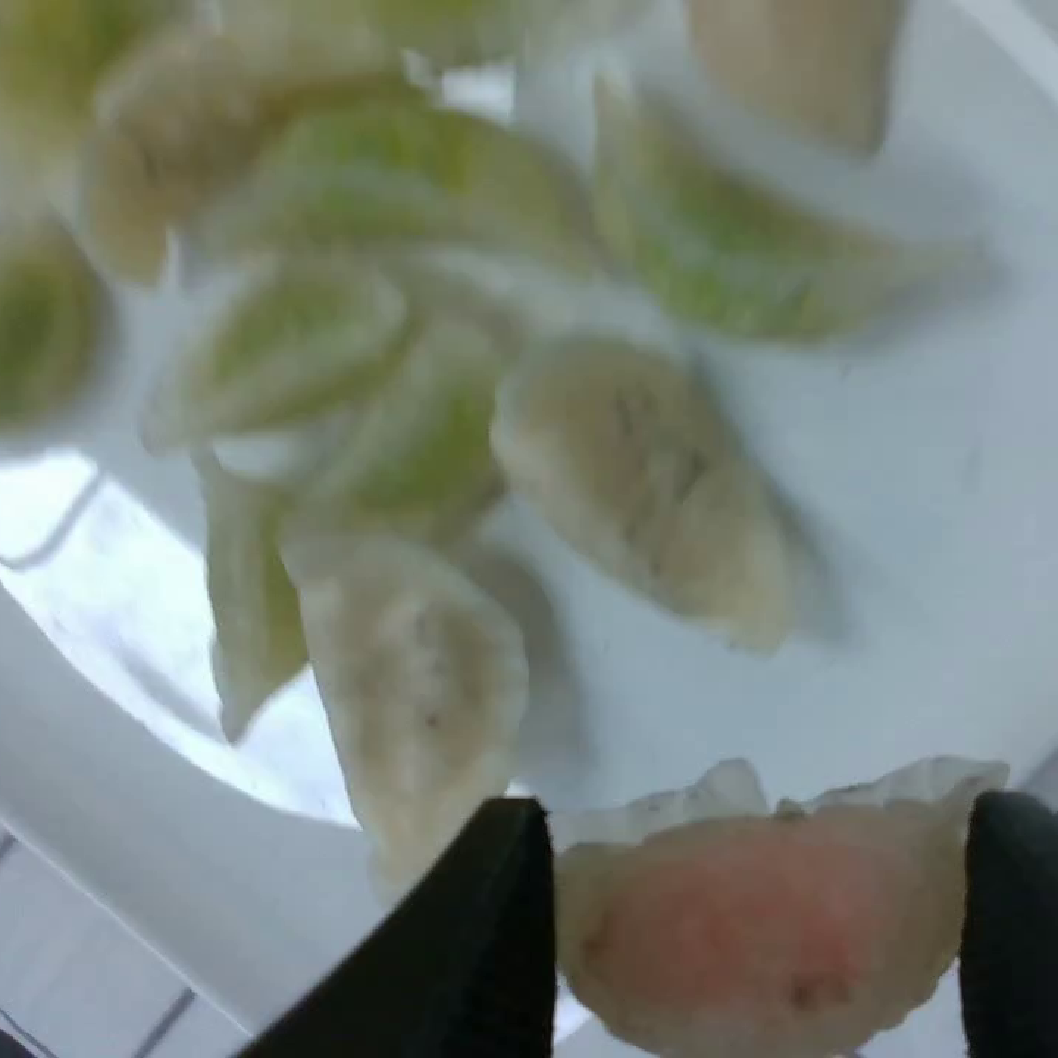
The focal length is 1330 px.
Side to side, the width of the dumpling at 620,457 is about 0.031 meters.
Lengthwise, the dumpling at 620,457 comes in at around 0.060 meters.
